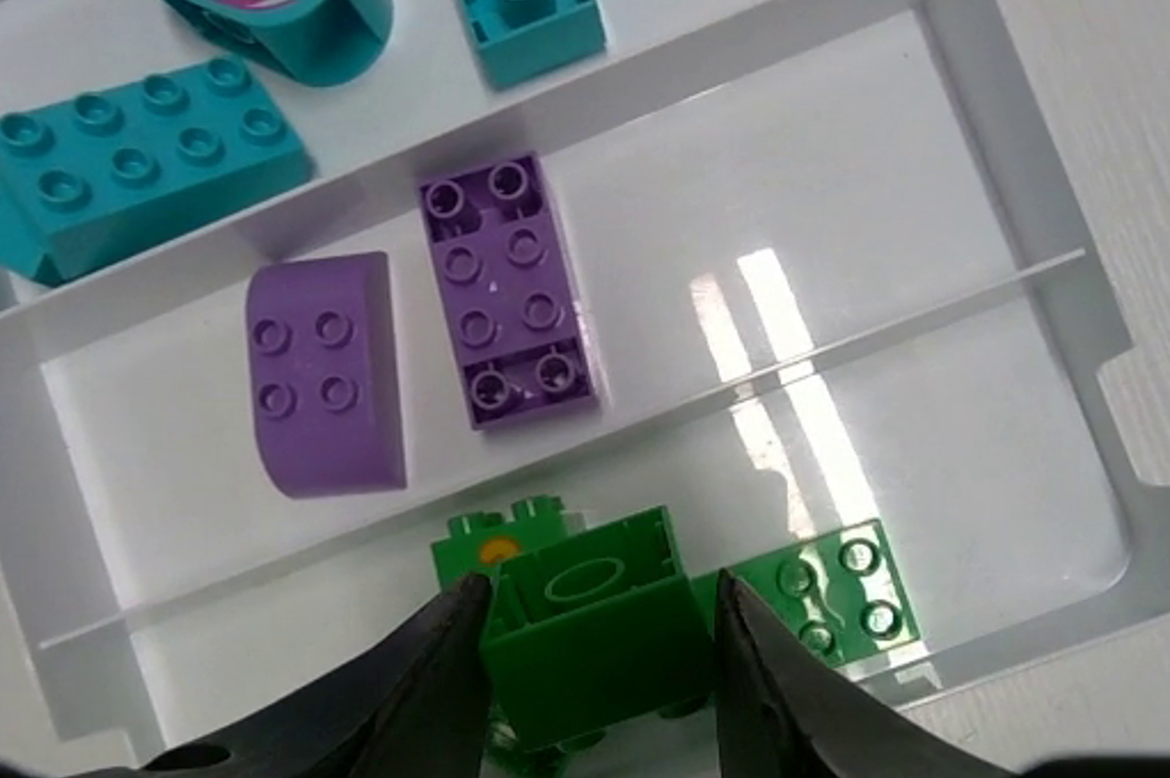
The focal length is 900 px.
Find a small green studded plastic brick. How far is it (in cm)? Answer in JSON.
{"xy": [834, 586], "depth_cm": 22.0}
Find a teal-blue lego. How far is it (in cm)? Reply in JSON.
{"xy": [122, 170], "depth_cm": 20.7}
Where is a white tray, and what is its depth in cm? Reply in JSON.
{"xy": [850, 307], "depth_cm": 22.9}
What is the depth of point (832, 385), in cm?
22.9
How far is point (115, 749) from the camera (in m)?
0.235
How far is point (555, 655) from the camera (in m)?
0.129
